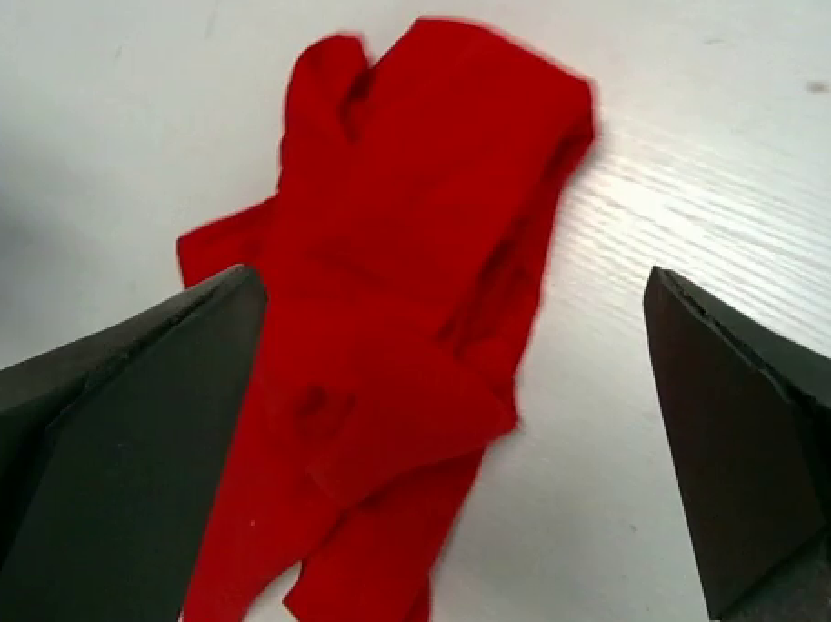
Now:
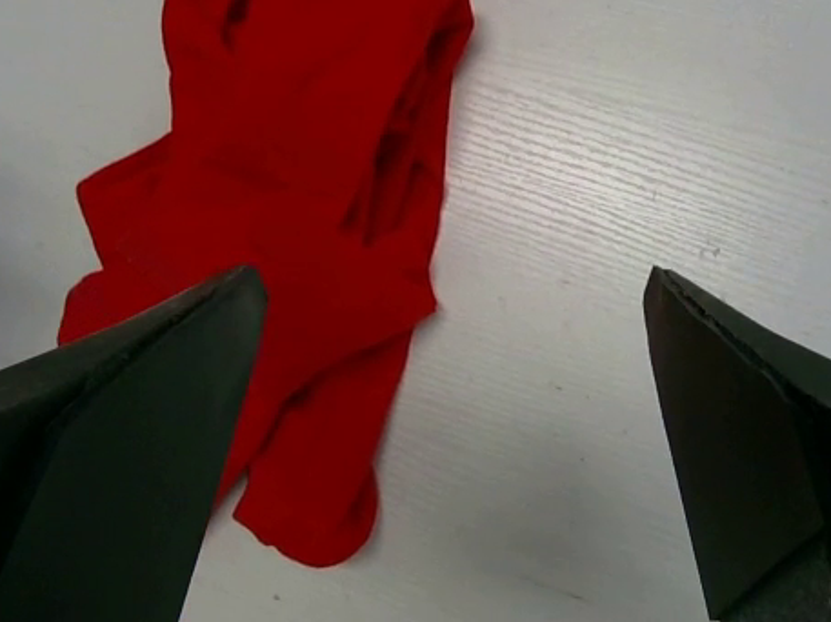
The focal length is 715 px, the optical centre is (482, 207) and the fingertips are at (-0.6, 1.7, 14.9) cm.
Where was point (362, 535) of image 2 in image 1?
out of view
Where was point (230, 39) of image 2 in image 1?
[348, 116]
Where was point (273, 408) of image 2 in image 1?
[342, 509]
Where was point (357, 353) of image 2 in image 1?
[432, 464]
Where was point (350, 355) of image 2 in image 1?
[422, 462]
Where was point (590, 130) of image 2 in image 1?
[701, 260]
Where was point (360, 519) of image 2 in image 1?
out of view
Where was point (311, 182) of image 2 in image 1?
[413, 287]
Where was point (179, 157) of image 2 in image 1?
[282, 231]
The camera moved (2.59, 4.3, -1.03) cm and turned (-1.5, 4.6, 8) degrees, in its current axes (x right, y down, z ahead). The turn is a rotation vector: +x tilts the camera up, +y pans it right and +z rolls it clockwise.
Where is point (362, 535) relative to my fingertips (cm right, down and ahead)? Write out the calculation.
Match in image 1: out of view, so can't triangulate
Estimated depth ≈ 33.7 cm
Right of the camera = (x − centre x) × depth ÷ focal length = (362 − 482) × 33.7 ÷ 715 = -5.7 cm
Down from the camera = (y − centre y) × depth ÷ focal length = (535 − 207) × 33.7 ÷ 715 = 15.5 cm
From the fingertips = (right, down, depth) − fingertips = (-5.7, 15.5, 33.7) − (-0.6, 1.7, 14.9) = (-5.1, 13.8, 18.8) cm
Between the fingers? no
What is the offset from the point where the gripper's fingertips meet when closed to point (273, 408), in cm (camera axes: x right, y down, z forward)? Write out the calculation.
Match in image 1: (342, 509)
Lens distortion: small
Corrected for the turn = (342, 509) rotated by (1.5, -4.6, -8) degrees = (326, 513)
Shift in y = 513 − 408 = 105 px
Pixels from centre = 513 − 207 = 306 px
Depth = (focal length × move down − pixels from centre × move ahead) ÷ shift = (715 × 4.3 − 306 × (-1.03)) ÷ 105 = (3074.5 − (-315.18)) ÷ 105 = 3389.68 ÷ 105 = 32.3 cm
Right of the camera = (x − centre x) × depth ÷ focal length = (273 − 482) × 32.3 ÷ 715 = -9.4 cm
Down from the camera = (y − centre y) × depth ÷ focal length = (408 − 207) × 32.3 ÷ 715 = 9.1 cm
From the fingertips = (right, down, depth) − fingertips = (-9.4, 9.1, 32.3) − (-0.6, 1.7, 14.9) = (-8.8, 7.4, 17.4) cm
Between the fingers? no
